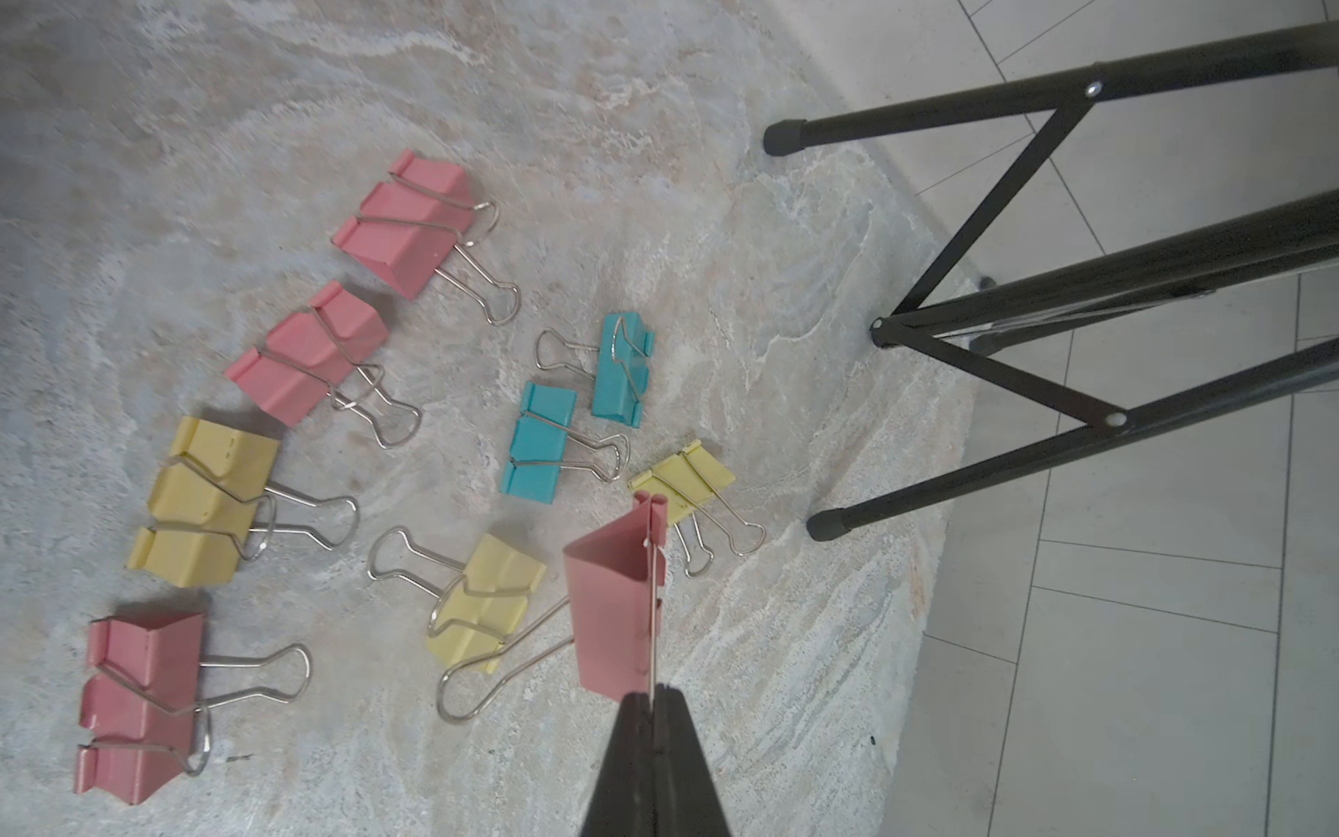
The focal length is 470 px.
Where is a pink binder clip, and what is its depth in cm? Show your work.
Pixel: (402, 234)
Opposite edges: (407, 298), (478, 203)
Span in the image = sqrt((478 - 407)**2 + (298 - 203)**2) = 119 px
Physical span ~ 5.0 cm
Distance = focal length * physical span / span in the image = 470 * 5.0 / 119 = 19.7 cm
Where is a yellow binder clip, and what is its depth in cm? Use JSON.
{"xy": [211, 492], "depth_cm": 15.7}
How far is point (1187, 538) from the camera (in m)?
0.34
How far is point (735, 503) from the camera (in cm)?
29.2
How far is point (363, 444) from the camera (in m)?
0.20
